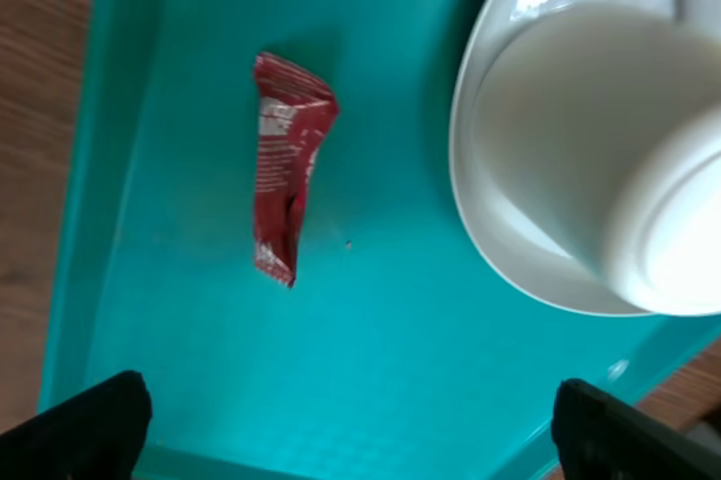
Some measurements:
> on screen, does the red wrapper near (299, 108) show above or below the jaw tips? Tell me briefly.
The red wrapper near (299, 108) appears above the jaw tips in the camera image.
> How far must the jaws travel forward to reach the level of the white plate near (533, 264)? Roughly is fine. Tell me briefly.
Close to 10 cm.
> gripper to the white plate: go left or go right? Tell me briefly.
Right!
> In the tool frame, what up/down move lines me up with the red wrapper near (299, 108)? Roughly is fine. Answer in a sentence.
You'd move 5 cm up.
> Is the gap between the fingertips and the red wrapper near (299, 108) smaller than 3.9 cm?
nope
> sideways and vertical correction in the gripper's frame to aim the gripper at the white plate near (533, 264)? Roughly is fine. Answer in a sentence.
Move the gripper 8 cm right and 2 cm down.
